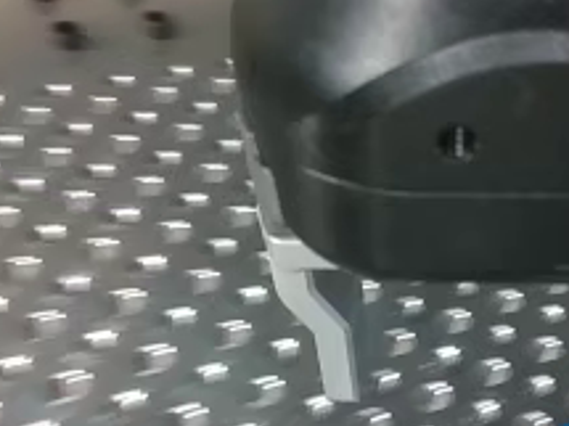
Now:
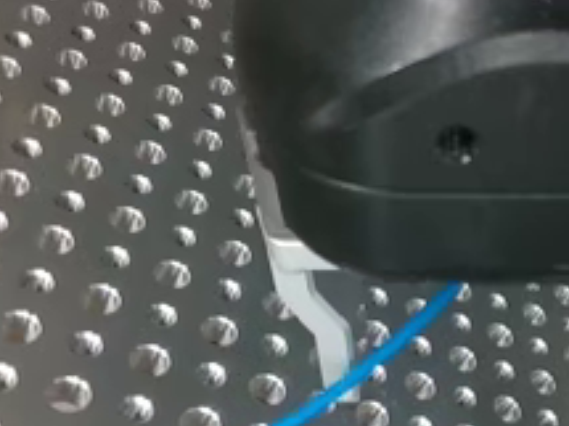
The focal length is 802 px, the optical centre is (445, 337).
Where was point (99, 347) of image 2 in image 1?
out of view
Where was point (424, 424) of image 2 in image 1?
out of view
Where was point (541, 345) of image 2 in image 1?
out of view
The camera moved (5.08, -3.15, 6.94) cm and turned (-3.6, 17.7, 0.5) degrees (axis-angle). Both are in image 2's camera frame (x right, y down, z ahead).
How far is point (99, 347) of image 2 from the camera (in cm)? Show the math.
In image 1: out of view, so can't triangulate
Depth by eye: about 18.7 cm
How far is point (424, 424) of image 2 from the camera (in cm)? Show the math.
In image 1: out of view, so can't triangulate
Depth by eye: about 22.0 cm
